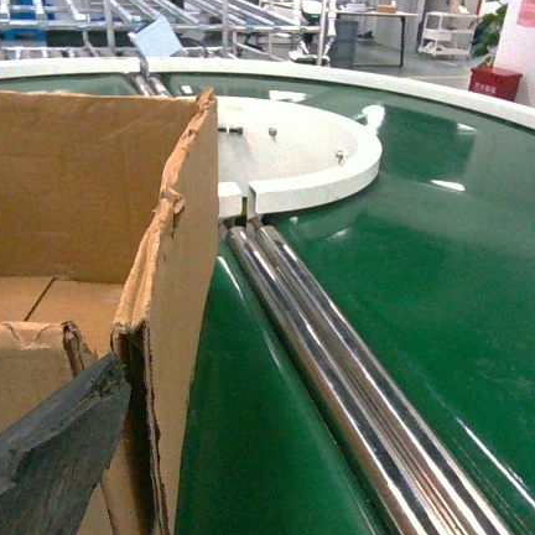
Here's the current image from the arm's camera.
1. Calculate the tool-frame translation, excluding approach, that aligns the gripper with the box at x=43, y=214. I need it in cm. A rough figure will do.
It's 24 centimeters left and 12 centimeters down.
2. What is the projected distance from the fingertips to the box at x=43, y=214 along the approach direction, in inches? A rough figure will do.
13 inches.
